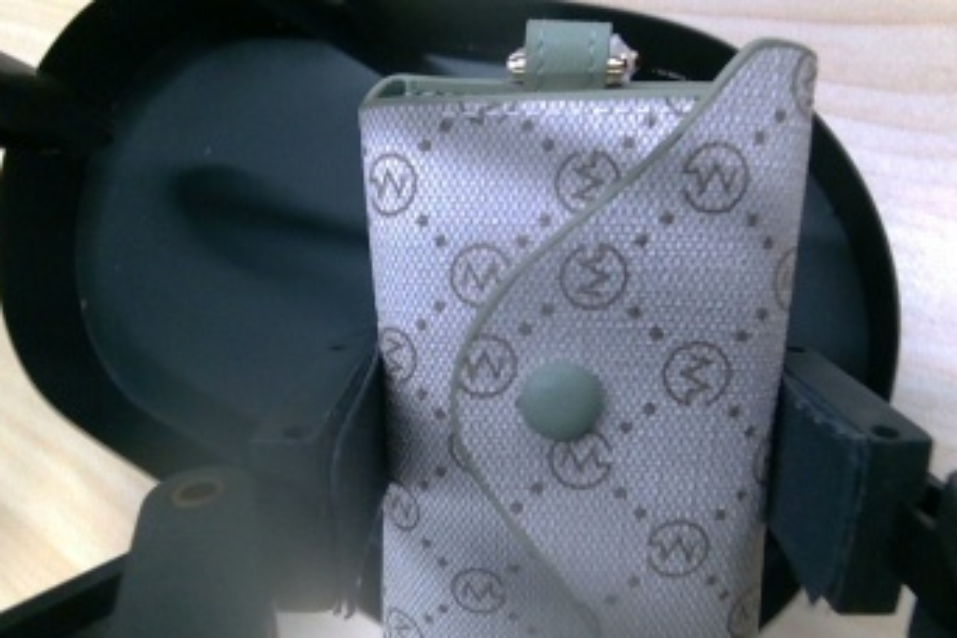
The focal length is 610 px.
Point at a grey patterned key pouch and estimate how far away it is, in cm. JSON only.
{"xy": [586, 379], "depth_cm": 7.7}
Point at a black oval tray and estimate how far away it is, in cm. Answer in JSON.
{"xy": [166, 253], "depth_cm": 22.7}
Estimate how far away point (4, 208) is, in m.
0.228
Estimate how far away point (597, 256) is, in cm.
7.4
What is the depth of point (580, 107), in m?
0.072
